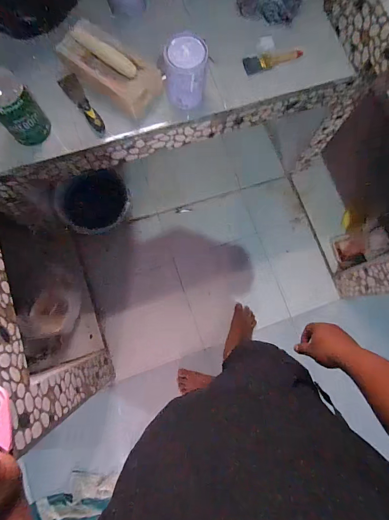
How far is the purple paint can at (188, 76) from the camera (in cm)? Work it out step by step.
Edges: (185, 32), (185, 110)
Physical span: about 18.8 cm
Span in the image = 110 - 32 = 78 px
Focal length: about 300 px
Distance from the camera = focal length * physical span / span in the image = 300 * 18.8 / 78 = 72.3 cm
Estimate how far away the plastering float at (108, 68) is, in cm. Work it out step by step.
Edges: (65, 34), (155, 99)
Physical span: about 27.9 cm
Span in the image = sqrt((155 - 65)^2 + (99 - 34)^2) = 111 px
Distance from the camera = focal length * physical span / span in the image = 300 * 27.9 / 111 = 75.4 cm
